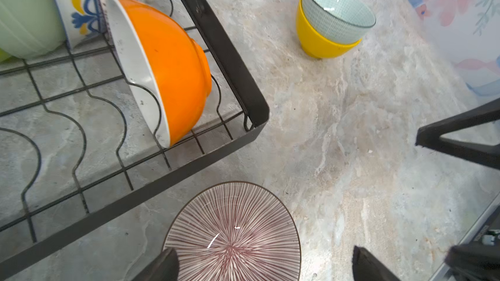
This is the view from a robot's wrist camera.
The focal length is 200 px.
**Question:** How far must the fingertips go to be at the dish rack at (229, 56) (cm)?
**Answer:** Close to 19.2cm.

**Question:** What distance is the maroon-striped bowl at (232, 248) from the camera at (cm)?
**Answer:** Roughly 19.3cm.

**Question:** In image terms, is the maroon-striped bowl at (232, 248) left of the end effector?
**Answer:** yes

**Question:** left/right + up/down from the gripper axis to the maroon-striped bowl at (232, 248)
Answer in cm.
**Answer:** Move 3.3cm left and 8.5cm down.

